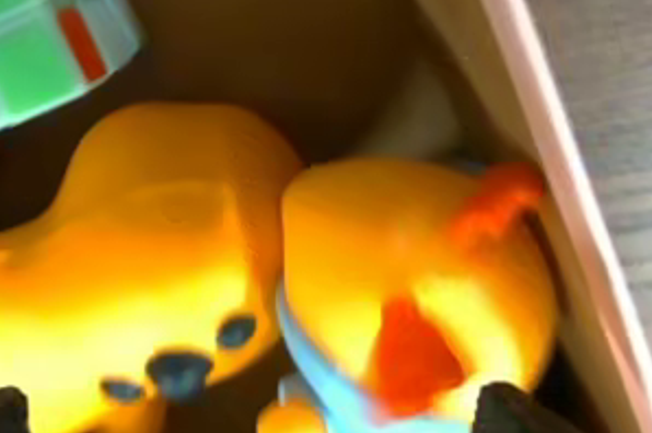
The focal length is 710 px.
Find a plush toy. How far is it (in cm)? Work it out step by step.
Pixel: (416, 302)
Edges: (278, 313), (554, 323)
Size in pixels = sqrt((554 - 278)^2 + (323 - 313)^2) = 276 px
Actual size: about 4.9 cm
Depth = focal length * actual size / size in pixels = 710 * 4.9 / 276 = 12.6 cm
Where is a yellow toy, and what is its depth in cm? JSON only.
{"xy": [99, 309], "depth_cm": 14.4}
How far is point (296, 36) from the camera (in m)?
0.187
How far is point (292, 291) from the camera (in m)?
0.134
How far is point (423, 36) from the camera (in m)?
0.185
